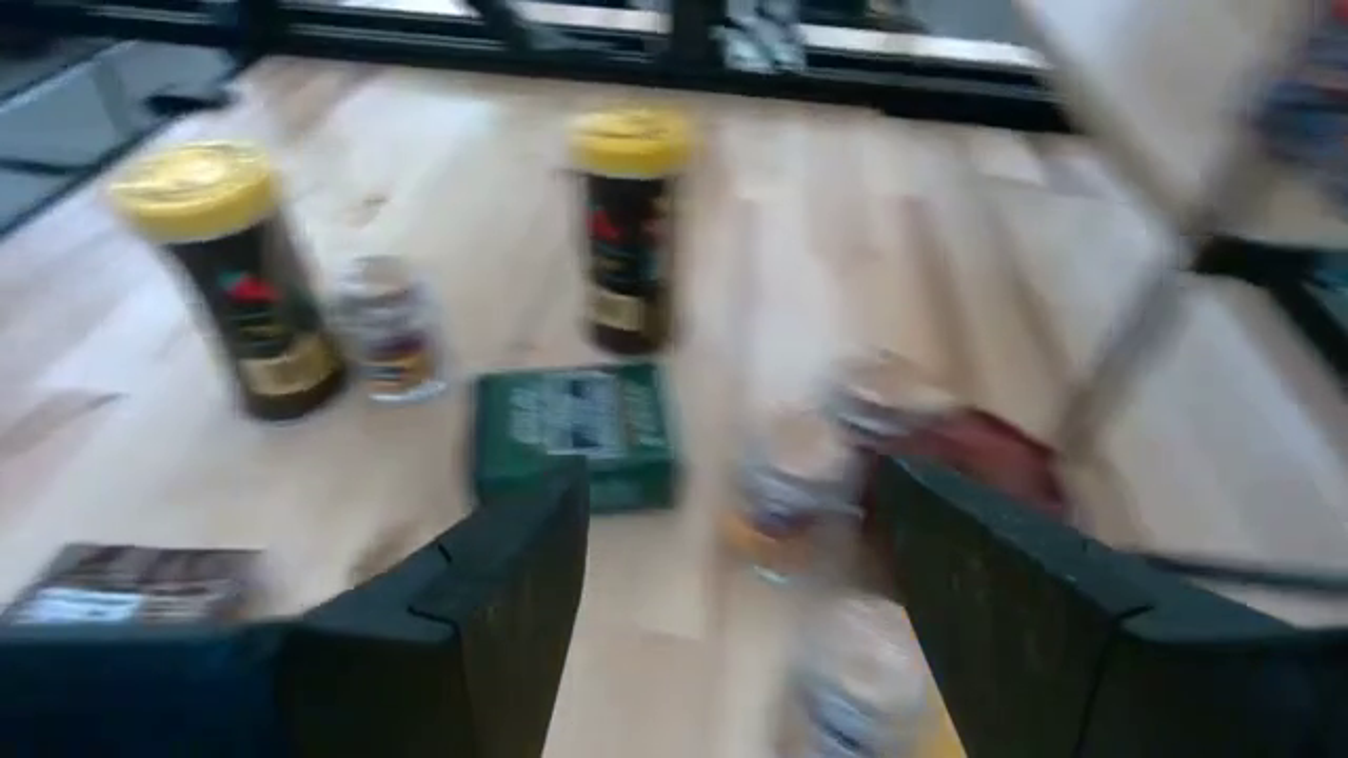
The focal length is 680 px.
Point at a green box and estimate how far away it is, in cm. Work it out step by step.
Location: (586, 411)
Endpoints: (472, 448), (676, 433)
Apparent span = √((676 − 472)² + (448 − 433)²) = 205 px
Physical span ≈ 7.6 cm
Distance = focal length × physical span ÷ apparent span = 680 × 7.6 ÷ 205 = 25.2 cm
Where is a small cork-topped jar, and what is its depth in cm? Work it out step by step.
Location: (793, 470)
Endpoints: (742, 464), (825, 515)
Apparent span = √((825 − 742)² + (515 − 464)²) = 97 px
Physical span ≈ 3.2 cm
Distance = focal length × physical span ÷ apparent span = 680 × 3.2 ÷ 97 = 22.4 cm
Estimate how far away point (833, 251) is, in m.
0.407
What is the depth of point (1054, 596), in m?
0.065
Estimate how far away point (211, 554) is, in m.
0.248
